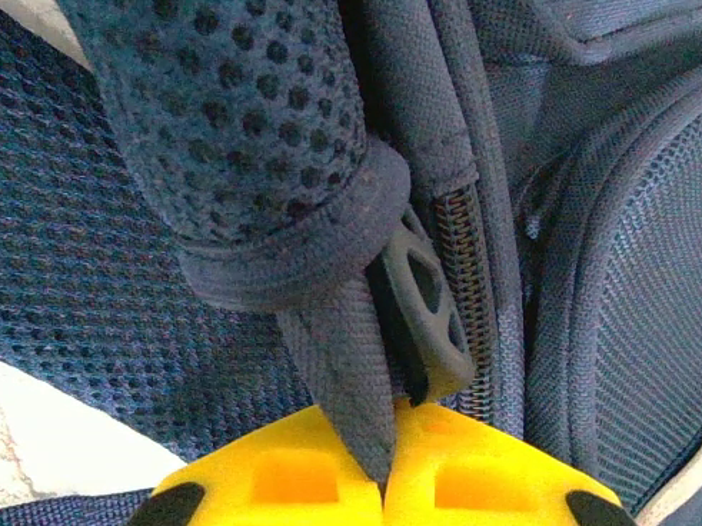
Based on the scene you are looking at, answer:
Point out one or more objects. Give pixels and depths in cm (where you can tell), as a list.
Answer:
- padded mesh shoulder strap [225,86]
- dark webbing strap [338,358]: 6.8 cm

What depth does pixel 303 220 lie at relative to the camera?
64 mm

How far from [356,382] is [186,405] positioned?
0.046 meters

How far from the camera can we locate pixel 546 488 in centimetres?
6.4

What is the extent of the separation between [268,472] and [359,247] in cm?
3.1

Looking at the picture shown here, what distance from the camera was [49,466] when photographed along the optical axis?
13.1cm

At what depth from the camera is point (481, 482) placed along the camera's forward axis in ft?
0.234

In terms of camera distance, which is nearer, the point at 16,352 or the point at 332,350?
the point at 332,350

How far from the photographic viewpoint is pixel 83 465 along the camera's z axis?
0.134 m

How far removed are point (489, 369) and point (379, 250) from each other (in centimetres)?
4.1

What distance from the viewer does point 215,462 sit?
7.1 cm

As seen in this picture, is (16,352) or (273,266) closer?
(273,266)

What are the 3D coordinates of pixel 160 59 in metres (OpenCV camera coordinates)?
(-0.019, -0.020, 0.056)

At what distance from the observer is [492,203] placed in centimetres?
9.1

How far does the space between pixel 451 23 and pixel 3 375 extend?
11.5cm

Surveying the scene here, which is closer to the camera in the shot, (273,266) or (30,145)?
(273,266)

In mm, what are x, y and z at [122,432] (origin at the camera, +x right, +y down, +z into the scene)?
(-54, 40, 135)

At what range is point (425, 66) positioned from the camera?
77mm
